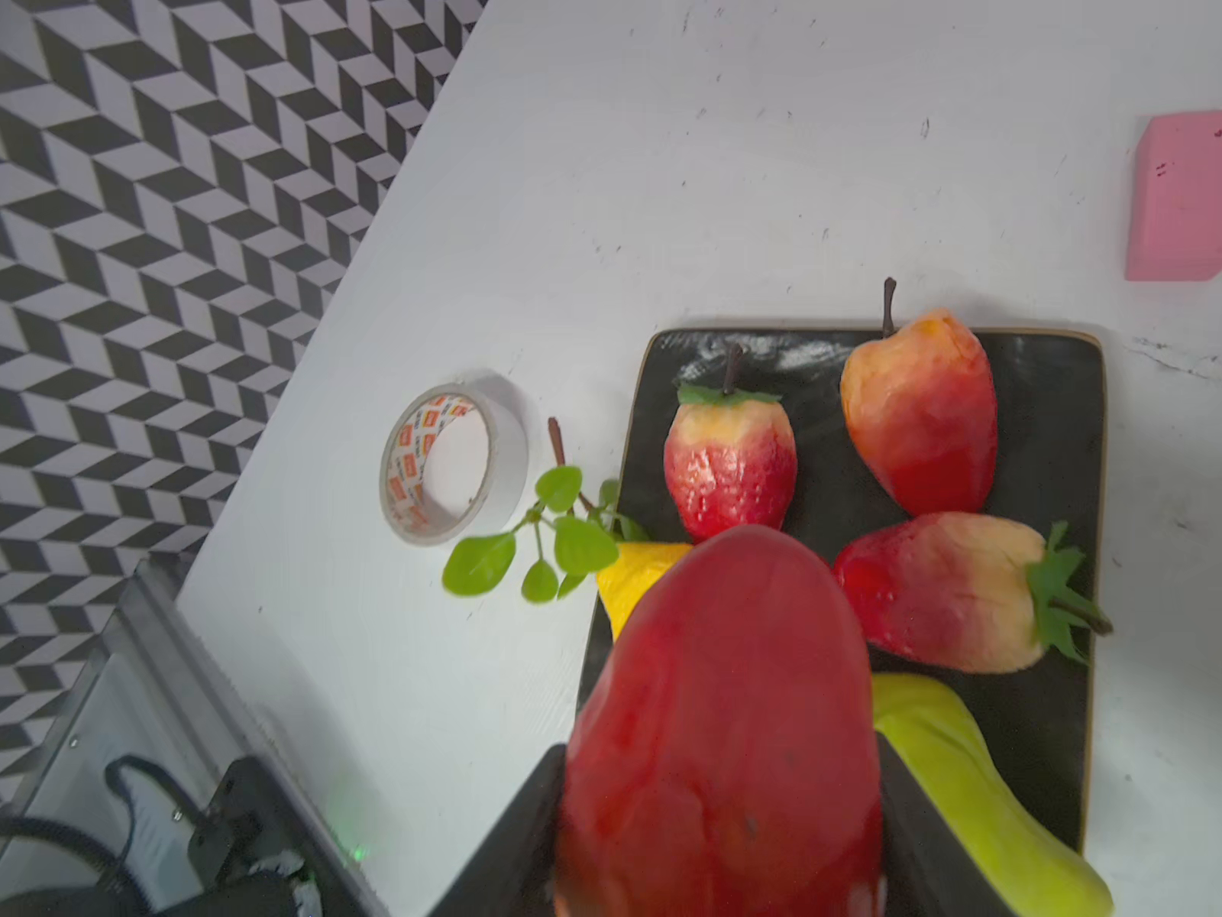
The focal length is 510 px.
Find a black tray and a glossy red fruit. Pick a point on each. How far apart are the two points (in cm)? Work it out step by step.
Black tray: at (1030, 708), depth ≈ 18.4 cm
Glossy red fruit: at (719, 810), depth ≈ 6.8 cm
Difference in the image plane ≈ 12.5 cm
Depth difference = 18.4 - 6.8 = 11.6 cm
Total distance = √(difference in the image plane² + depth difference²) = √(12.5² + 11.6²) = 17.1 cm
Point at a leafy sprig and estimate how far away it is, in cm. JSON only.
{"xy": [587, 552], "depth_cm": 19.8}
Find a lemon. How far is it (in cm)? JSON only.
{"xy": [643, 562], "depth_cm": 20.8}
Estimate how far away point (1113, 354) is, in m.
0.209
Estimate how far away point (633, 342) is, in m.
0.292
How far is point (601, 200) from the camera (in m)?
0.323
